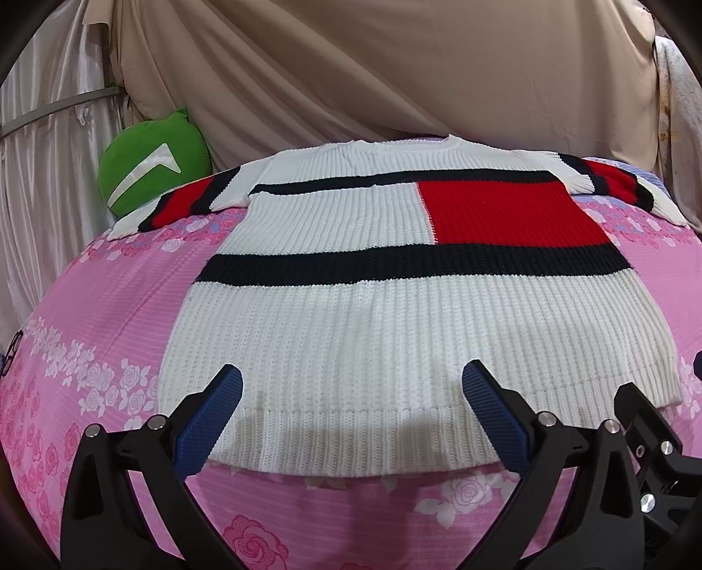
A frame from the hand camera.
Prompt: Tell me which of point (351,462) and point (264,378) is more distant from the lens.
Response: point (264,378)

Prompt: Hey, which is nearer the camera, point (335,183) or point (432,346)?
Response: point (432,346)

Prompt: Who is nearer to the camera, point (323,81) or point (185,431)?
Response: point (185,431)

